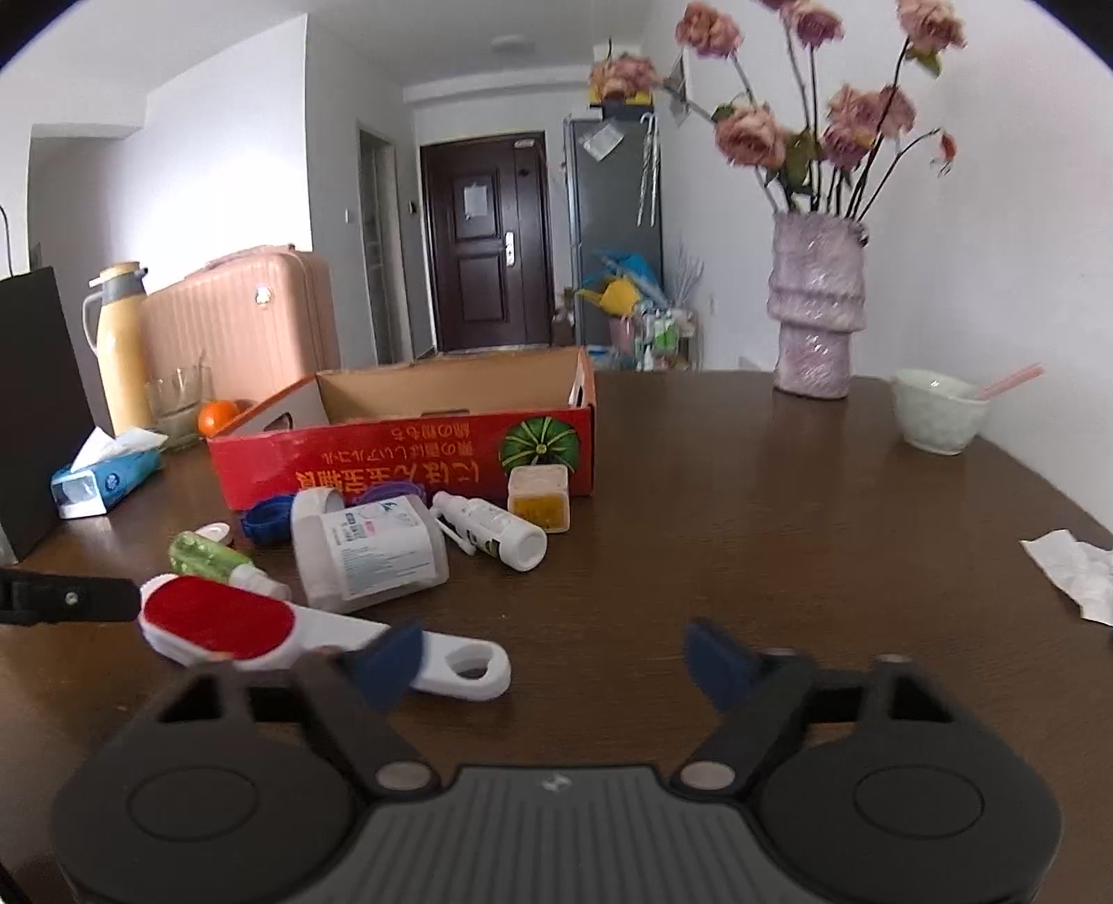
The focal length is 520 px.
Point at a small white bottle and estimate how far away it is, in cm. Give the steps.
Pixel: (504, 535)
Edges: (478, 547), (498, 507)
Apparent span = √((498 - 478)² + (547 - 507)²) = 45 px
True span ≈ 2.8 cm
Depth = focal length · true span / apparent span = 520 · 2.8 / 45 = 32.4 cm
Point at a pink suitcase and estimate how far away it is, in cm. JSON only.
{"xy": [257, 309], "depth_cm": 58.6}
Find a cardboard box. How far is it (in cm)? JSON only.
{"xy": [453, 422], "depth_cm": 36.1}
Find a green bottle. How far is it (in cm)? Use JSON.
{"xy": [195, 553], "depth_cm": 29.4}
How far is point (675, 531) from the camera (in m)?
0.343
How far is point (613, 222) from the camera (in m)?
2.832
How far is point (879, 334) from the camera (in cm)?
73.9
